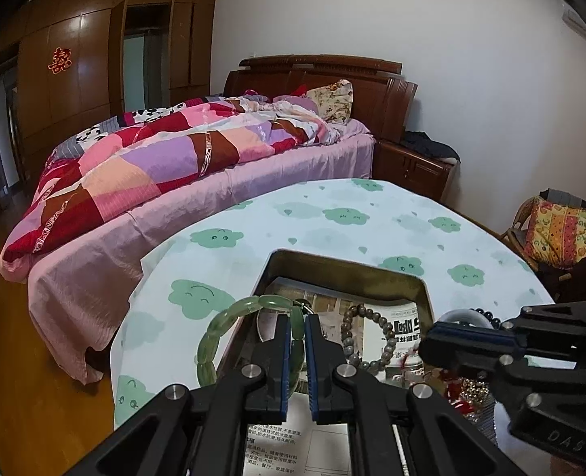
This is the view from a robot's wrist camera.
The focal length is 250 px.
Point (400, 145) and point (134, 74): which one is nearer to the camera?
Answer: point (400, 145)
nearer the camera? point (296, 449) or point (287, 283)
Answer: point (296, 449)
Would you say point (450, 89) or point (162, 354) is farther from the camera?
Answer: point (450, 89)
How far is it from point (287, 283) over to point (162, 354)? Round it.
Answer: 14 centimeters
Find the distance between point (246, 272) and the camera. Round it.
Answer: 26 centimeters
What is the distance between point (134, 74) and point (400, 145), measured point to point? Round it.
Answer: 364 centimeters
